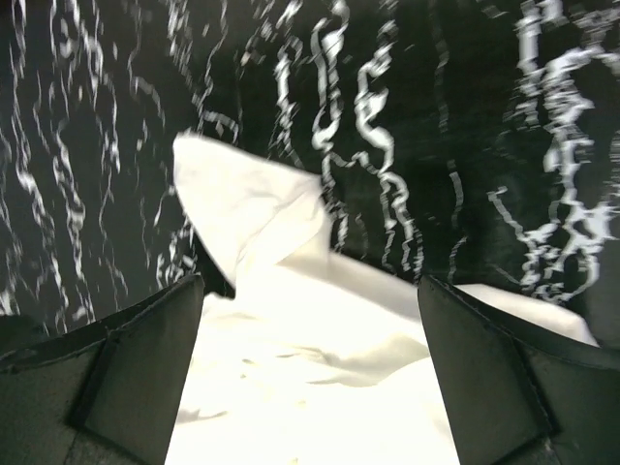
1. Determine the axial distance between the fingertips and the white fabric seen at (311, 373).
~3.4 centimetres.
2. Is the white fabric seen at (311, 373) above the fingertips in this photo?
No.
